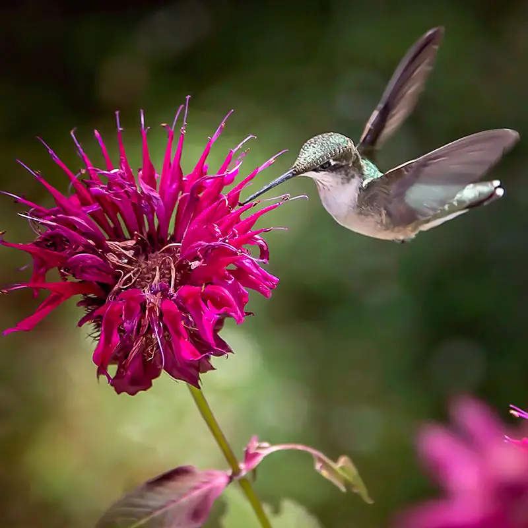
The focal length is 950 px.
Camera-to-purple-tinged leaf at (321, 462) range, in mm? Return JSON.
Answer: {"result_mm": 288}
How long is the hummingbird at (405, 181) from one end to the other, in mm? Return JSON.
Answer: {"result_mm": 84}
